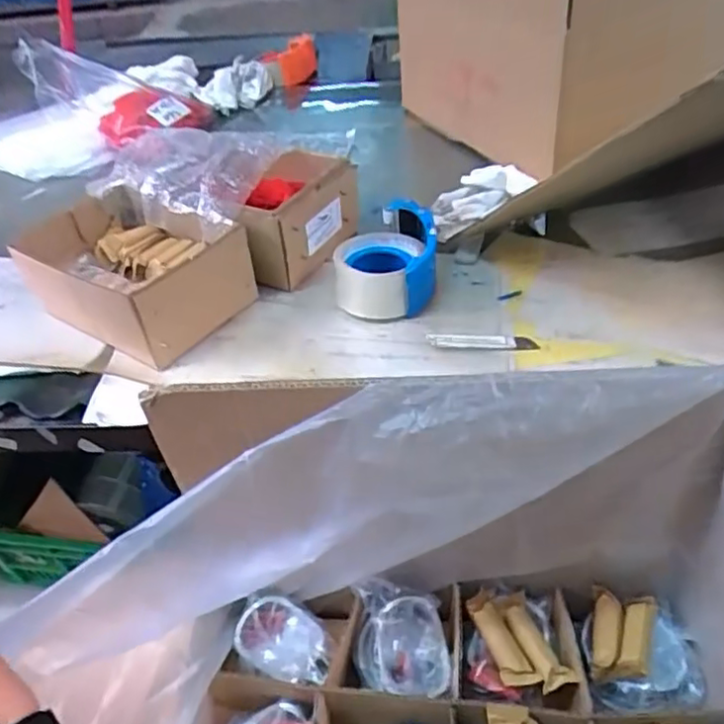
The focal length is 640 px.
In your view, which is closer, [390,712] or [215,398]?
[215,398]

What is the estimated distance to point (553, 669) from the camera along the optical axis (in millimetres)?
478

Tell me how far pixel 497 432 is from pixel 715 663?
25.5cm

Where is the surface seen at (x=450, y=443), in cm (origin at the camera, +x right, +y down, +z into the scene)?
(5.1, 4.7, 37.2)

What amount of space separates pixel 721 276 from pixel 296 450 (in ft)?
1.658

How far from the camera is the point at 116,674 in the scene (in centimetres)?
46.2

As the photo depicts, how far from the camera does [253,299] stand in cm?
68.6

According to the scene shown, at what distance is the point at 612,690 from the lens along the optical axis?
493 mm

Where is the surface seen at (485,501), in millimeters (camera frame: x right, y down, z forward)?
(77, 88, 403)

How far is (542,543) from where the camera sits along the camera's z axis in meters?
0.479

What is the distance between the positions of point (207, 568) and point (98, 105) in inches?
36.48

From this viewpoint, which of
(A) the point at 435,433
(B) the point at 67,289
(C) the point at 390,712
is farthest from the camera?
(B) the point at 67,289

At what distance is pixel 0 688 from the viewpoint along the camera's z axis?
28.3 cm

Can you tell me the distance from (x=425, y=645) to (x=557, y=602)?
0.360ft

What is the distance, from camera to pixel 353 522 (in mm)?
407

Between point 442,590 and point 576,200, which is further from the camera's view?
point 576,200

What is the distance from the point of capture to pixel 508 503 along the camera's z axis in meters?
0.405

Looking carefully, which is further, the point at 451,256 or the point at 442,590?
the point at 451,256

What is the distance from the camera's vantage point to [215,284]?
2.146 feet

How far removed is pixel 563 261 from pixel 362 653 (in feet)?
1.475

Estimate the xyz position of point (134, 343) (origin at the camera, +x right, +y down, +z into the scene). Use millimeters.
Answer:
(-220, -18, 619)

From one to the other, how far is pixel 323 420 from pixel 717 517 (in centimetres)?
27.3

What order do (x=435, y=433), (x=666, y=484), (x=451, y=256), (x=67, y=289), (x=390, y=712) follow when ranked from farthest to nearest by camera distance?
1. (x=451, y=256)
2. (x=67, y=289)
3. (x=390, y=712)
4. (x=666, y=484)
5. (x=435, y=433)
